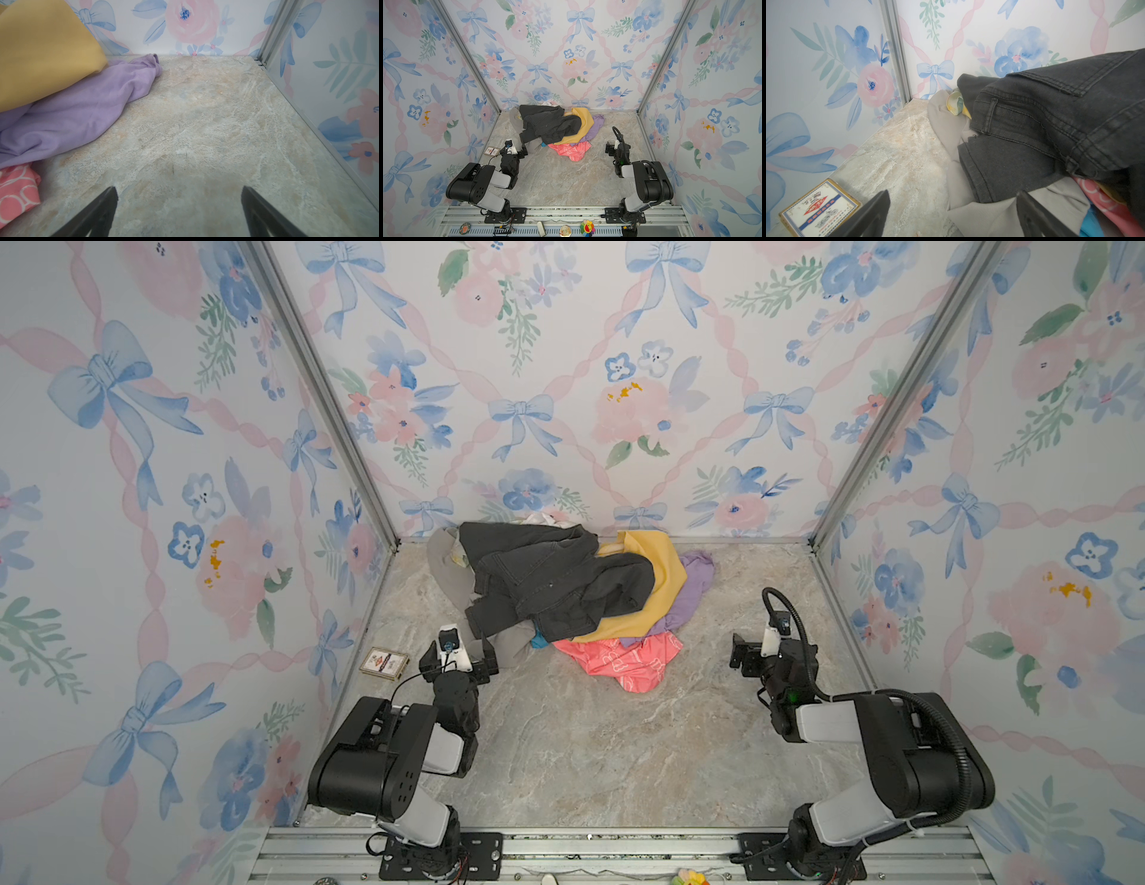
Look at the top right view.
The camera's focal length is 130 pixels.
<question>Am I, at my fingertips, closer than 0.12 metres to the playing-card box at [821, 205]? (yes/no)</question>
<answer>no</answer>
